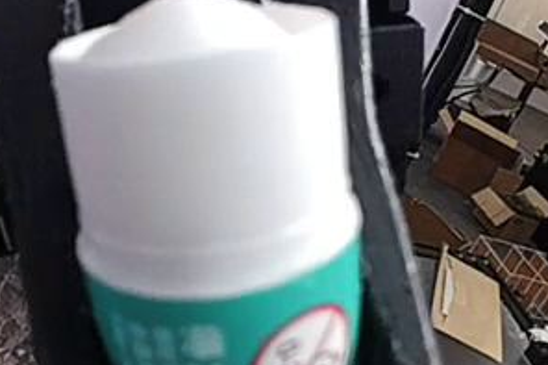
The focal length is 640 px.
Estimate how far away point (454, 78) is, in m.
0.783
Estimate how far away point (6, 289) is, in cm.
55.0
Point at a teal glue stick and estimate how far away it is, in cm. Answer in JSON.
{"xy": [202, 104], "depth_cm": 4.0}
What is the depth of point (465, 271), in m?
0.942
